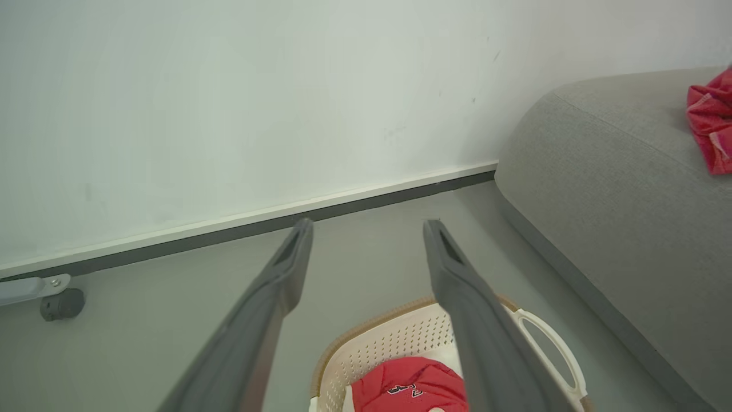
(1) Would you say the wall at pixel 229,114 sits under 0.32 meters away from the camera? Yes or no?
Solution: no
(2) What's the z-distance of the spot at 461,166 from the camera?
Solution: 0.693 meters
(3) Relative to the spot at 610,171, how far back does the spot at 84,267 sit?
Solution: 0.128 meters
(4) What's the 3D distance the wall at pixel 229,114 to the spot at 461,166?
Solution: 0.528 meters
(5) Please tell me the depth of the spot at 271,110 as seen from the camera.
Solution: 0.459 meters
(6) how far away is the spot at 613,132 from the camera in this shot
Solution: 0.389 meters
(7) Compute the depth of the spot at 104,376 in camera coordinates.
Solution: 0.408 meters
